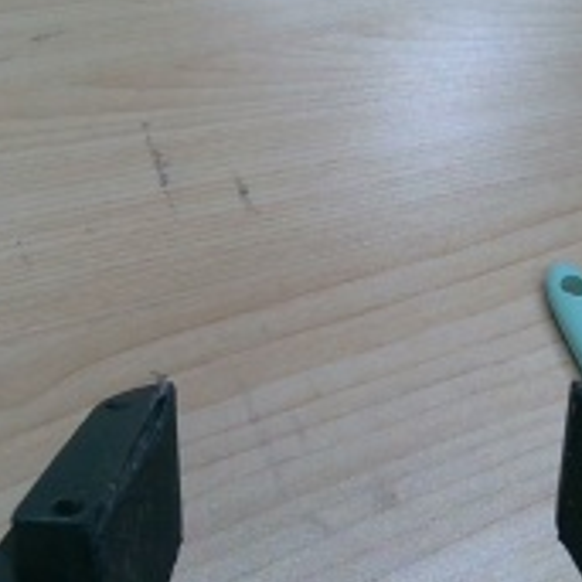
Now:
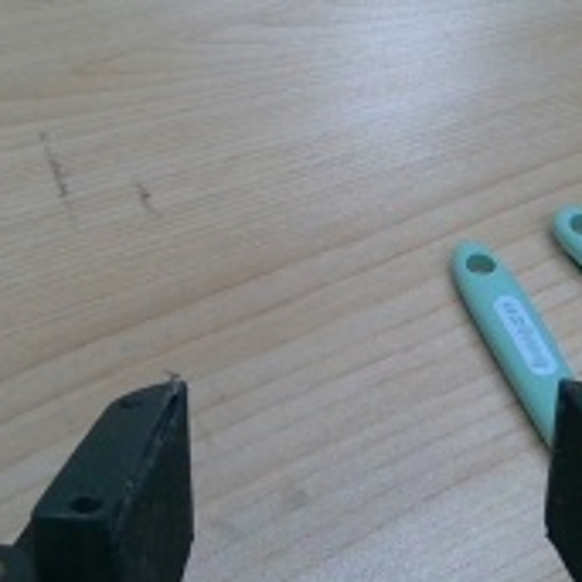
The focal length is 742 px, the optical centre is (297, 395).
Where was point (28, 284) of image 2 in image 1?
[129, 267]
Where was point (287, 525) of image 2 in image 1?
[379, 524]
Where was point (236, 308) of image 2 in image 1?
[332, 308]
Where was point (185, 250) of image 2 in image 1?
[283, 247]
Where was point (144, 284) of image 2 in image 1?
[242, 277]
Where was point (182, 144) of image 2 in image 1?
[281, 144]
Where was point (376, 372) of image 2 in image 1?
[468, 382]
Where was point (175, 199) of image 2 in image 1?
[273, 197]
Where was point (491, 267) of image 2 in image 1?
out of view
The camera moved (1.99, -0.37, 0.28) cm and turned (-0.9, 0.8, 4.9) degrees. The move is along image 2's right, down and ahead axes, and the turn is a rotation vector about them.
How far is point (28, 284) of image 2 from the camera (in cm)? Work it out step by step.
Same point in image 1: (129, 267)
Lens distortion: small
Without the rotation = (129, 267) rotated by (0.9, -0.8, -4.9) degrees = (107, 270)
Shift in x = 107 - 28 = 79 px
Pixels from centre = 107 - 297 = -190 px
Depth = (focal length * move right - pixels from centre * move ahead) / shift = (742 * 1.99 - (-190) * 0.28) / 79 = (1476.58 - (-53.2)) / 79 = 1529.78 / 79 = 19.4 cm
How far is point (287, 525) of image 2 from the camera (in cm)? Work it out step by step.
Same point in image 1: (379, 524)
Lens distortion: small
Without the rotation = (379, 524) rotated by (0.9, -0.8, -4.9) degrees = (379, 505)
Shift in x = 379 - 287 = 92 px
Pixels from centre = 379 - 297 = 82 px
Depth = (focal length * move right - pixels from centre * move ahead) / shift = (742 * 1.99 - 82 * 0.28) / 92 = (1476.58 - 22.96) / 92 = 1453.62 / 92 = 15.8 cm
